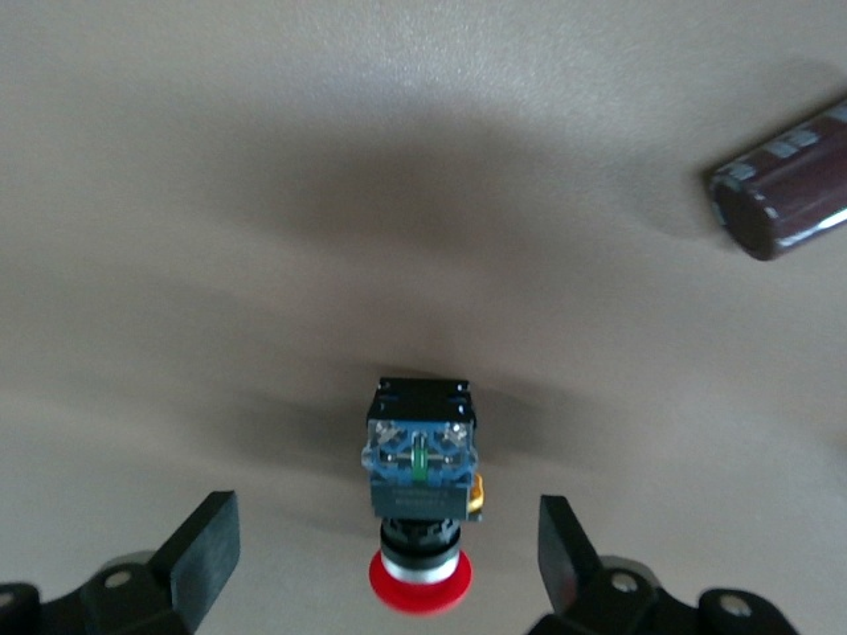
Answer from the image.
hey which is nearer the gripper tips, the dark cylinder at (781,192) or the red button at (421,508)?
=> red button
